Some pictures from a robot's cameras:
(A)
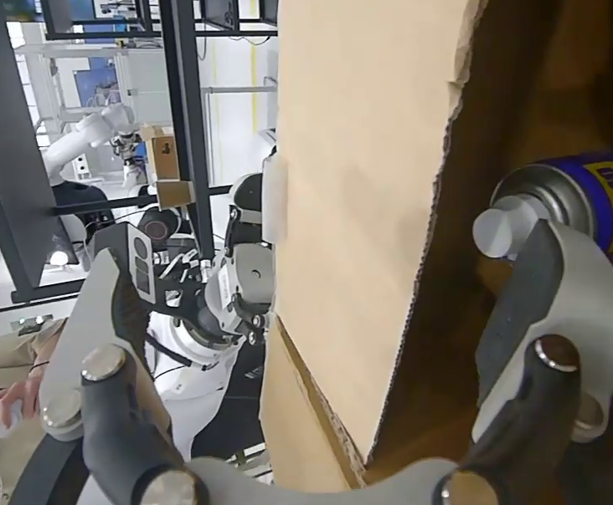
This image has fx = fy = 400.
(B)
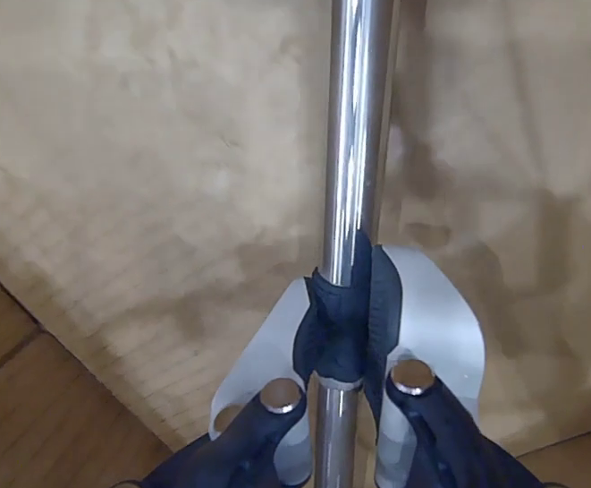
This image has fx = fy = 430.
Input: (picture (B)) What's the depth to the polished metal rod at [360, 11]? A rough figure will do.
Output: Its depth is about 3 inches.
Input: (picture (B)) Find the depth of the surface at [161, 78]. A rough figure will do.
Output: It's about 5 inches away.
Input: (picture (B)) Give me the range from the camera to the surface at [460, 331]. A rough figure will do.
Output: About 3 inches.
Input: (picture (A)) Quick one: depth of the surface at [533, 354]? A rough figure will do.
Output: Depth: 3 inches.
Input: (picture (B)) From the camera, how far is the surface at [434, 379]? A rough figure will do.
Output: The camera is 3 inches from the surface at [434, 379].
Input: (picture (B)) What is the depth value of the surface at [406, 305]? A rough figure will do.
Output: Roughly 4 inches from the viewpoint.
